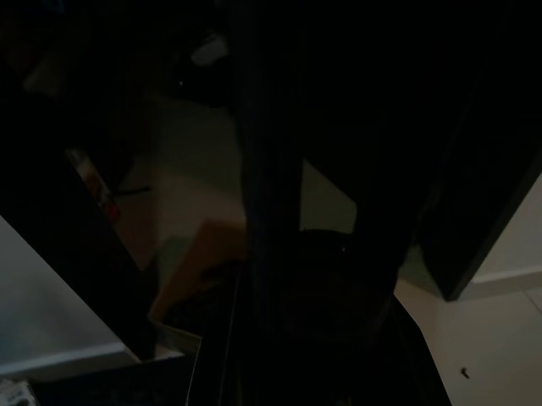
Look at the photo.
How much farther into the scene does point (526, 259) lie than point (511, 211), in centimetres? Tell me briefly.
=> Taking point (511, 211) as the reference, point (526, 259) is farther away by 16.1 cm.
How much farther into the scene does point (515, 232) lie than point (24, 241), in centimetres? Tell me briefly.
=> Taking point (24, 241) as the reference, point (515, 232) is farther away by 23.8 cm.
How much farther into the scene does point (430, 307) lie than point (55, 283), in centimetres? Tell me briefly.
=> Taking point (55, 283) as the reference, point (430, 307) is farther away by 31.0 cm.
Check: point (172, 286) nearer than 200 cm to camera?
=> yes
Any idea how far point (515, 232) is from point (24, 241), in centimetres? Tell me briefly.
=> The distance separating point (515, 232) and point (24, 241) is roughly 88.2 cm.
